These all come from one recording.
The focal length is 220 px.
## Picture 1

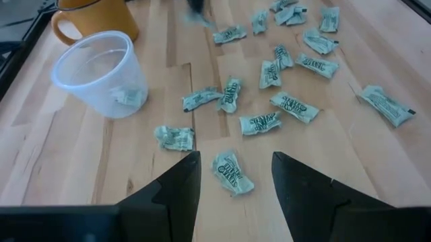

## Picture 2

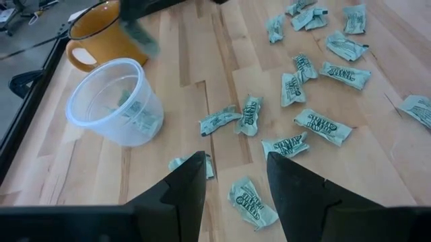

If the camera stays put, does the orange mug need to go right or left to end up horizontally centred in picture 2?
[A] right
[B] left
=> A
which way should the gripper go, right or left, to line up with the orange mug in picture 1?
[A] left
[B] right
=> A
